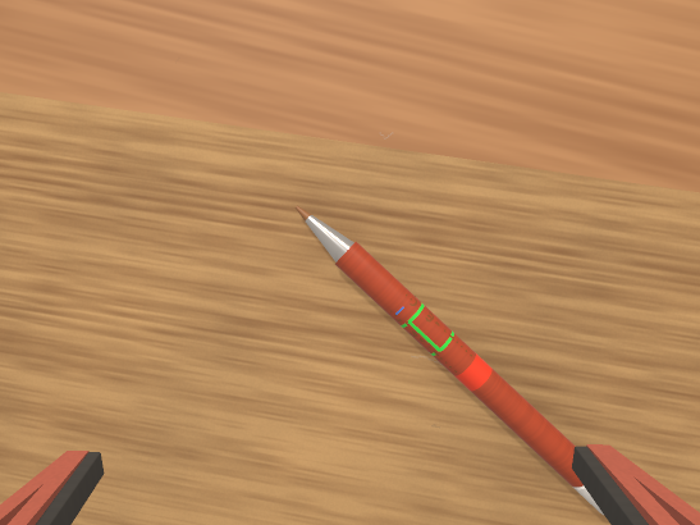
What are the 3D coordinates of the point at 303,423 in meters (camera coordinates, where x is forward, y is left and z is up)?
(0.168, 0.017, -0.056)

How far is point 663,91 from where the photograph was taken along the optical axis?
0.163 m

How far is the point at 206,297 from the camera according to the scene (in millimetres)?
166

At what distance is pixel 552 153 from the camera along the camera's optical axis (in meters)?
0.164

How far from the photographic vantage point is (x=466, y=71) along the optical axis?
163 millimetres

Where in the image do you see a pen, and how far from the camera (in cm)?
(451, 351), 15.6 cm

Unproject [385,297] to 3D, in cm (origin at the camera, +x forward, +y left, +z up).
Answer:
(15.5, -1.1, -1.1)

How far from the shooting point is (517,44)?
0.534 feet

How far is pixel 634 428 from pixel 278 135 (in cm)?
15.7

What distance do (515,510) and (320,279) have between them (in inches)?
4.08

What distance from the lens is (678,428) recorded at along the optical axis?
6.56 inches

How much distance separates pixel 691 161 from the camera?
0.164 metres

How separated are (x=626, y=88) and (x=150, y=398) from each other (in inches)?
7.70

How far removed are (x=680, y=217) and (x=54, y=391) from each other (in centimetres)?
22.5

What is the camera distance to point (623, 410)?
0.167 m
